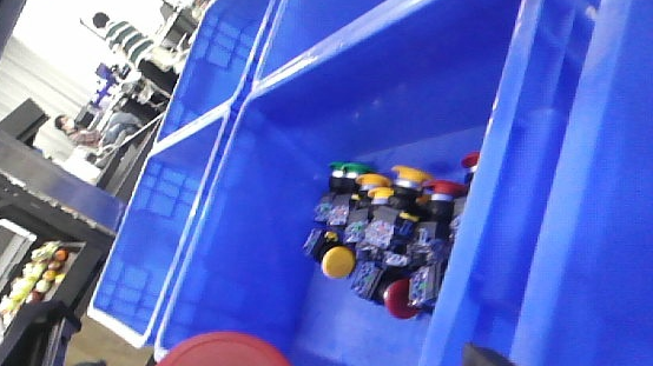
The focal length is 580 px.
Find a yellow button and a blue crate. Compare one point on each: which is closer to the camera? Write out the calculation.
Yellow button: pixel (337, 265), depth ≈ 63.4 cm
Blue crate: pixel (460, 81), depth ≈ 48.5 cm
Depths: 48.5 < 63.4
Answer: blue crate
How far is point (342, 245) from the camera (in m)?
0.654
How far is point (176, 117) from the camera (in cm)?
110.0
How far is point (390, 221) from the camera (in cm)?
53.0
